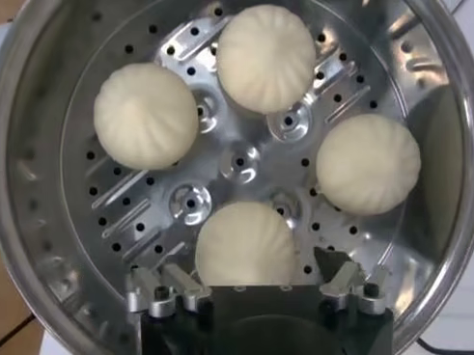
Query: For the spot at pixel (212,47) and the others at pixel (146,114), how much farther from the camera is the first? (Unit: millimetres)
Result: 45
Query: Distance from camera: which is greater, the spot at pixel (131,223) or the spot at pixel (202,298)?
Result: spot at pixel (131,223)
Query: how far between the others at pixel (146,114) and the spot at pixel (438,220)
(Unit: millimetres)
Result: 206
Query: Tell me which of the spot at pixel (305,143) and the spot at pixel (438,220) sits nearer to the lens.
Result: spot at pixel (438,220)
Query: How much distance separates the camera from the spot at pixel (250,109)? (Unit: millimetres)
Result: 241
